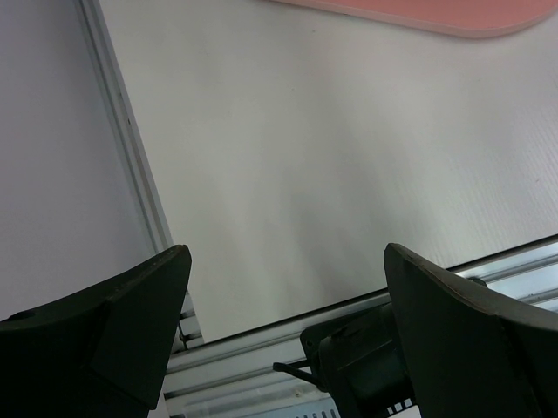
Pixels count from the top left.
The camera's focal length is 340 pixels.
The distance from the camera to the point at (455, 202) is 13 in.
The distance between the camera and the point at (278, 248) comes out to 16 in.
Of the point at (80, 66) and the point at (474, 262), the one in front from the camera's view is the point at (474, 262).
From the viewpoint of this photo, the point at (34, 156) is 16 in away.
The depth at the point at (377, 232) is 14 in.
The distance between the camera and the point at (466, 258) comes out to 13 in.
